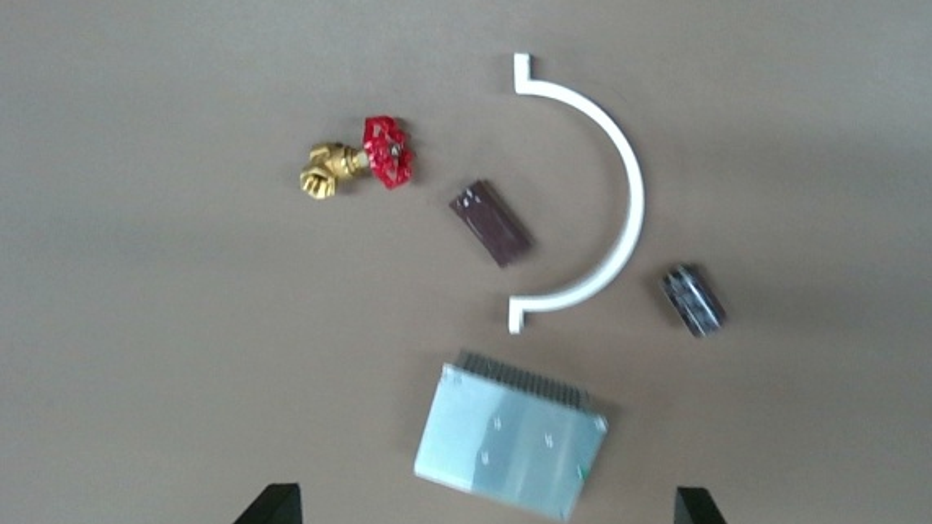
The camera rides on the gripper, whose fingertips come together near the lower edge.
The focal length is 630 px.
Prompt: Along the approach direction, how far must the gripper still advance to reach the small dark component located at 480,208?
Response: 29.8 centimeters.

Prompt: What horizontal-and-vertical displacement aligns the gripper with the small dark component located at 480,208?
Response: 2.4 centimeters left and 8.9 centimeters up.

